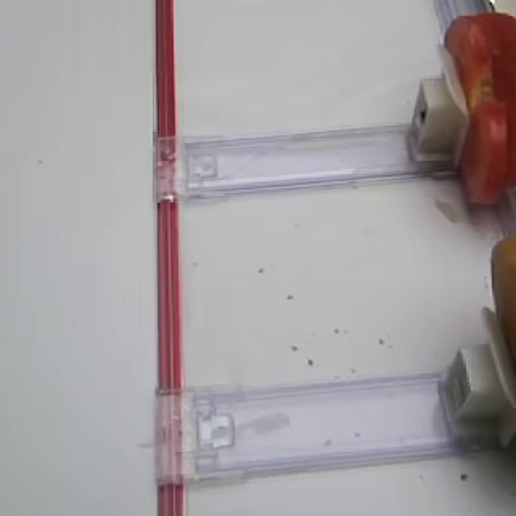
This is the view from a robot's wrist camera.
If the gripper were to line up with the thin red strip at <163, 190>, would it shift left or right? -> left
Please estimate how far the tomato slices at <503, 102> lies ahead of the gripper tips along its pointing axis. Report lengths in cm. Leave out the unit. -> 24.0
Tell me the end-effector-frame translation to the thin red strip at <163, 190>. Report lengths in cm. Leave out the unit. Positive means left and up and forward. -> [4.9, -6.3, 27.6]
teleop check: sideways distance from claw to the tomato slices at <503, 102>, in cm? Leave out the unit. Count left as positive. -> -10.8
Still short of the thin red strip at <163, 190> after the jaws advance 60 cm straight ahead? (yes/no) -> no
